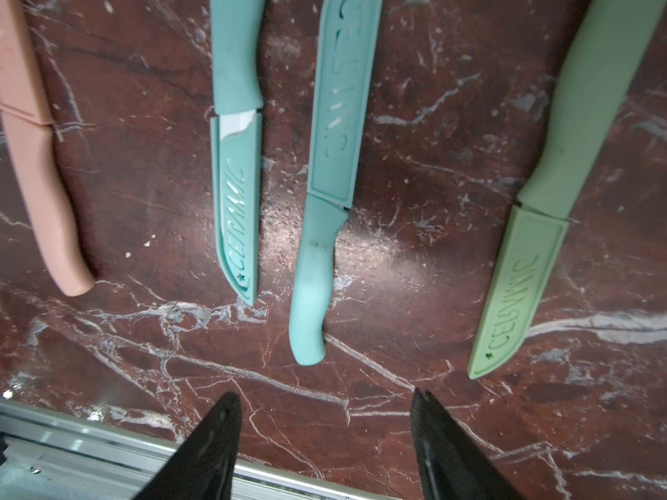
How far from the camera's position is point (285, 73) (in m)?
0.105

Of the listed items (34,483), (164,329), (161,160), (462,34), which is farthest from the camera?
(34,483)

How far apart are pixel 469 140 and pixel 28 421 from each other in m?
0.385

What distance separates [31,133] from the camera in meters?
0.118

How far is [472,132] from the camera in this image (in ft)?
0.347

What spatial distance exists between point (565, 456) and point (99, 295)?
0.294 m

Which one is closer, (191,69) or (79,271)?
(191,69)

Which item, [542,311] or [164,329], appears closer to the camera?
[542,311]

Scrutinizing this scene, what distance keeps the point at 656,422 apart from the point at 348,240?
0.617ft

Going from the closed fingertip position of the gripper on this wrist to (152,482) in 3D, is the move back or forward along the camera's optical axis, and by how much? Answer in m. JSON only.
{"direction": "back", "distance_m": 0.035}

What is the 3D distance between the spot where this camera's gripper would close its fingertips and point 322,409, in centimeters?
10.0

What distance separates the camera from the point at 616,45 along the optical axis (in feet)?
0.274

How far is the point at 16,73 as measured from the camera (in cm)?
10.9

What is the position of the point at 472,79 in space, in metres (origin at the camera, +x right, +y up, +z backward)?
(0.049, 0.056, -0.099)

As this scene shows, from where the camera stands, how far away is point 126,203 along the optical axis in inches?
5.34

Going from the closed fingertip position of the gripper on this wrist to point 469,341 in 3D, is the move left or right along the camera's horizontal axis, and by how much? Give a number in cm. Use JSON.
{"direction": "right", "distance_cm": 7.2}

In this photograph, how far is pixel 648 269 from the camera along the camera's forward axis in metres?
0.121

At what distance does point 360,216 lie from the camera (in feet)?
0.411

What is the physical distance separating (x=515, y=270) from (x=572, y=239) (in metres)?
0.025

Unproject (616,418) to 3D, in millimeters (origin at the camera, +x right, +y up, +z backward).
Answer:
(152, -85, -157)

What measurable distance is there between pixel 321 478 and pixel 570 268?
213 millimetres

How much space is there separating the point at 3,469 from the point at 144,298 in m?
0.300

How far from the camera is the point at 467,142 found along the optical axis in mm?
108

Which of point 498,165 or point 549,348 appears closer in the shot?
point 498,165

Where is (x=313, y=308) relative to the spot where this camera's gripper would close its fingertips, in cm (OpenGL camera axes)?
(-0.8, 2.3, -4.1)

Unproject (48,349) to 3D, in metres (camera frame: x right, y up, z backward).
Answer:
(-0.200, -0.065, -0.192)

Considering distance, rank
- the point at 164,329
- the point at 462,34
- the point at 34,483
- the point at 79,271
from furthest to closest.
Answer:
the point at 34,483
the point at 164,329
the point at 79,271
the point at 462,34
